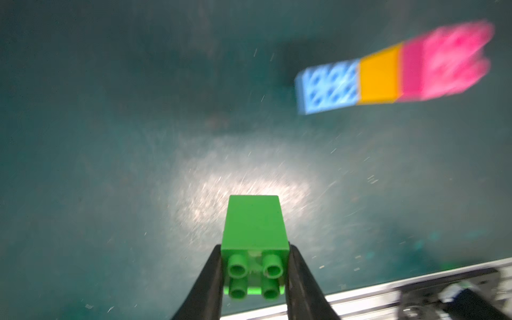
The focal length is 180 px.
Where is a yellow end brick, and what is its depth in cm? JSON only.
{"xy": [379, 67], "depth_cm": 13.0}
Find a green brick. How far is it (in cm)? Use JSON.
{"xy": [255, 247], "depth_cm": 8.4}
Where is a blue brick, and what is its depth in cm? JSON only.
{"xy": [326, 83], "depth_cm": 15.1}
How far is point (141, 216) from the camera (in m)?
0.206
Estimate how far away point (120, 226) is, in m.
0.205
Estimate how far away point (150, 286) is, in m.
0.224
